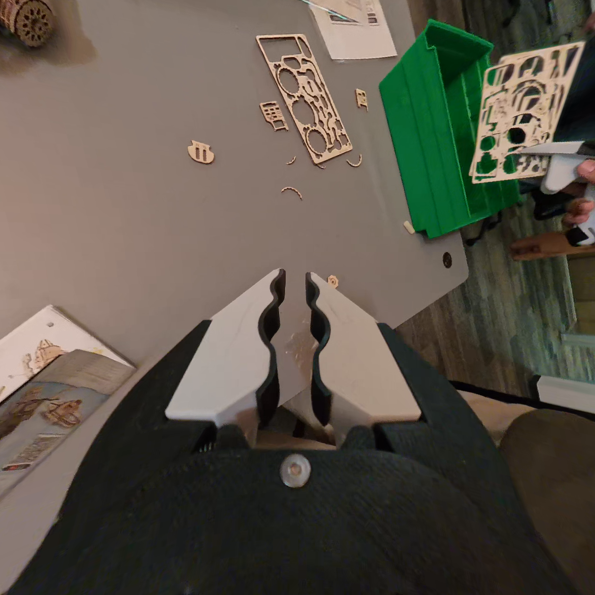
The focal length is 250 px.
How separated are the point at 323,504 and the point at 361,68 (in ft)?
1.881

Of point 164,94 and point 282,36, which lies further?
point 282,36

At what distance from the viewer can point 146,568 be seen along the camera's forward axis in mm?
39

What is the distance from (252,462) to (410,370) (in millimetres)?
51

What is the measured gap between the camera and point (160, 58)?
269mm

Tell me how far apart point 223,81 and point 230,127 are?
0.054 m

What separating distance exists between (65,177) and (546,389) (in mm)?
3411

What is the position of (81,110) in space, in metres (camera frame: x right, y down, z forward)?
(-0.196, -0.169, 0.234)

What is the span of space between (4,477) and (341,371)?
275 mm

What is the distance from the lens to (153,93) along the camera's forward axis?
264 millimetres

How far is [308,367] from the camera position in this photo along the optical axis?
34.6 centimetres

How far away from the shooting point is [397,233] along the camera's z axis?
454mm

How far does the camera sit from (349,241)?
0.395 m

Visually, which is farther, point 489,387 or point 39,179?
point 489,387

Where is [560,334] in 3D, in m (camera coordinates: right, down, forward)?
(3.074, 0.437, 2.931)

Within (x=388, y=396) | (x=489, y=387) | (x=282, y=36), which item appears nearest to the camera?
(x=388, y=396)

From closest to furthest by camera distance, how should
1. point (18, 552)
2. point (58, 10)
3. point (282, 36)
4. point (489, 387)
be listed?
point (18, 552) < point (58, 10) < point (282, 36) < point (489, 387)

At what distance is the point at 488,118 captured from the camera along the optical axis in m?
0.397

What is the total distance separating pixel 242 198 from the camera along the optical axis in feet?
1.015

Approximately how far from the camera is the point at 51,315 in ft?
0.701

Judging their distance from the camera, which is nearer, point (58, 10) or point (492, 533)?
point (492, 533)

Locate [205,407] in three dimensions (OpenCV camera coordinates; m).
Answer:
(-0.024, 0.029, 0.066)

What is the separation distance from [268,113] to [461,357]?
2094mm
